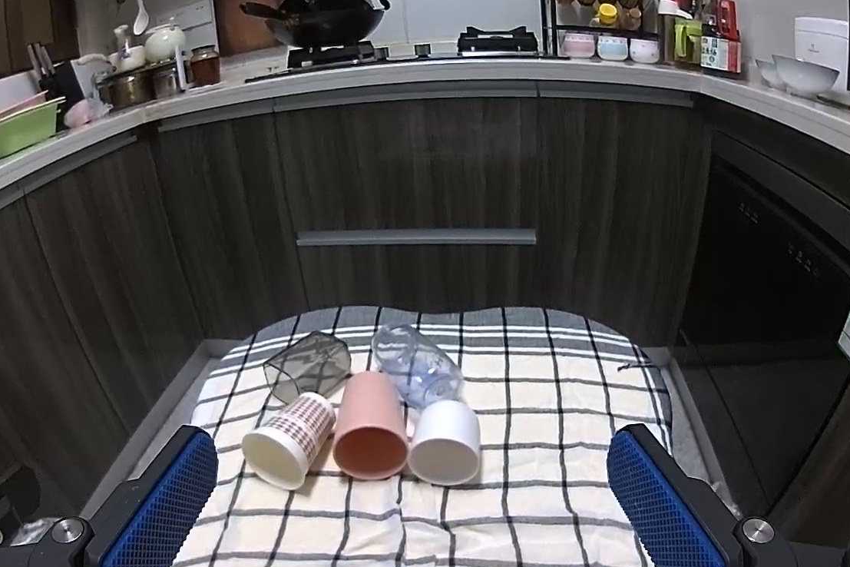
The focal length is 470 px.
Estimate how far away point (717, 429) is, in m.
0.84
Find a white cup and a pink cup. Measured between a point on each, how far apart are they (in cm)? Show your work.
White cup: pixel (445, 442), depth ≈ 41.2 cm
Pink cup: pixel (372, 432), depth ≈ 45.8 cm
Difference in the image plane ≈ 7.0 cm
Depth difference = 45.8 - 41.2 = 4.6 cm
Total distance = √(difference in the image plane² + depth difference²) = √(7.0² + 4.6²) = 8.4 cm
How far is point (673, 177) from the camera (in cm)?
95.0
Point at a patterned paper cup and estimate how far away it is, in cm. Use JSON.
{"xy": [290, 446], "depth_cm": 41.8}
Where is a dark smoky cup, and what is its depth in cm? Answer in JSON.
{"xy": [309, 367], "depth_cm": 55.7}
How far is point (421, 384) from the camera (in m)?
0.54
